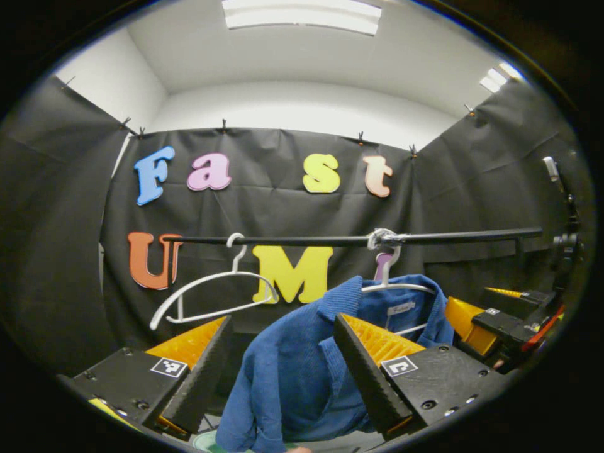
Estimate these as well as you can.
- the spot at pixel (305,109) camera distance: 125.3 centimeters
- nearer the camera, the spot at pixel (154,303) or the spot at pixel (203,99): the spot at pixel (154,303)
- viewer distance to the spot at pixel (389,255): 83.2 centimeters
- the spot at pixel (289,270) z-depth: 75.6 centimeters
